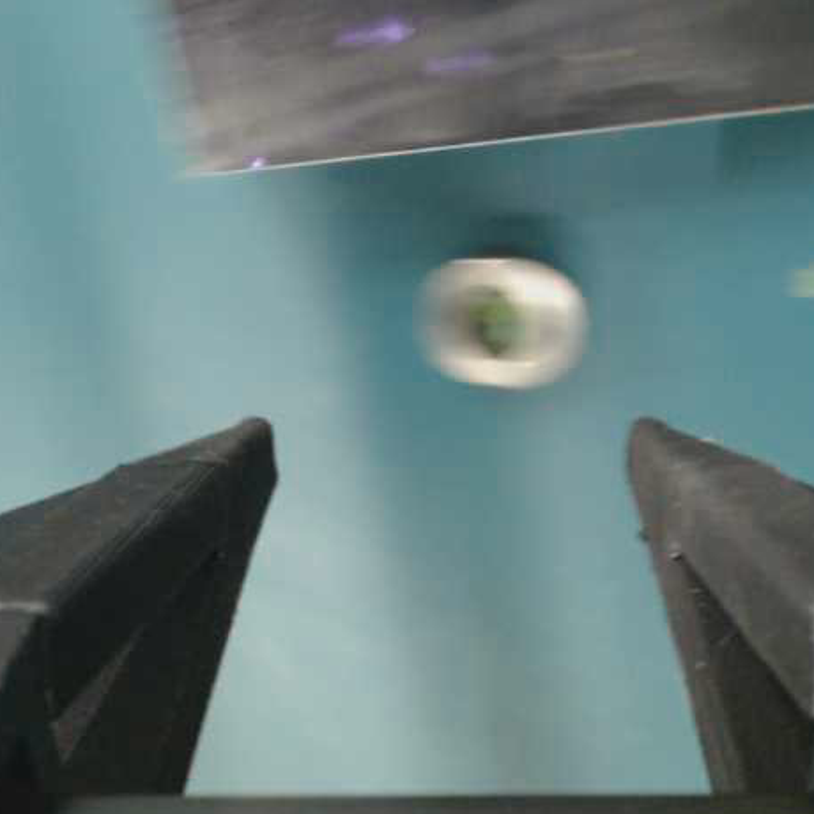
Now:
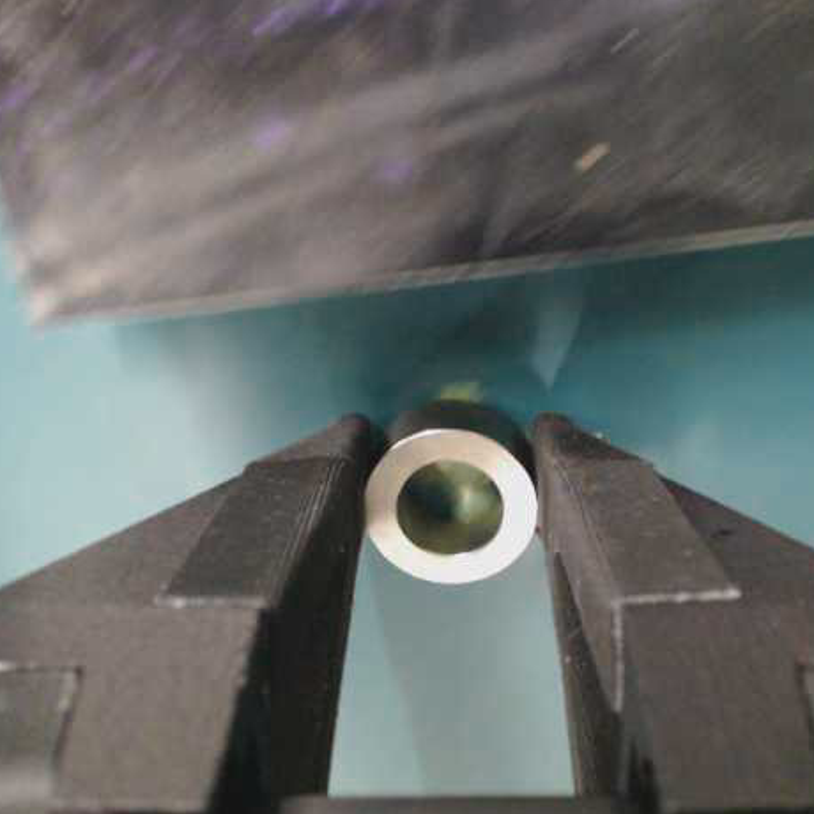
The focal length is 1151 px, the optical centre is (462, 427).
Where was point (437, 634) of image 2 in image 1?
[477, 454]
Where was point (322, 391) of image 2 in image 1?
[397, 250]
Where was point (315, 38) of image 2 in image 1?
out of view
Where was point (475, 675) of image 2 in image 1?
[505, 489]
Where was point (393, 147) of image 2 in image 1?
[467, 43]
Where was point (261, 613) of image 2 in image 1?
on the gripper
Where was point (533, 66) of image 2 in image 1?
out of view
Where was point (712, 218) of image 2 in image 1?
[697, 101]
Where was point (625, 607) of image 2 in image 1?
on the gripper
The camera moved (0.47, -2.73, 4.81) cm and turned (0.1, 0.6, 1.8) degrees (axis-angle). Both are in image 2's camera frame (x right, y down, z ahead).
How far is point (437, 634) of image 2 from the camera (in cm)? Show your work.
In image 1: (477, 454)
Lens distortion: small
Without the rotation = (477, 454) rotated by (-0.1, -0.6, -1.8) degrees = (466, 456)
Parallax in y = 456 - 634 = -178 px
Pixels from centre = 456 - 427 = 29 px
Depth = (focal length * move down - pixels from centre * move ahead) / parallax = (1151 * (-2.73) - 29 * 4.81) / (-178) = (-3142.23 - 139.49) / (-178) = -3281.72 / (-178) = 18.4 cm
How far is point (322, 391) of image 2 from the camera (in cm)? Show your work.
In image 1: (397, 250)
Lens distortion: small
Without the rotation = (397, 250) rotated by (-0.1, -0.6, -1.8) degrees = (379, 254)
Parallax in y = 254 - 391 = -137 px
Pixels from centre = 254 - 427 = -173 px
Depth = (focal length * move down - pixels from centre * move ahead) / parallax = (1151 * (-2.73) - (-173) * 4.81) / (-137) = (-3142.23 - (-832.13)) / (-137) = -2310.1 / (-137) = 16.9 cm
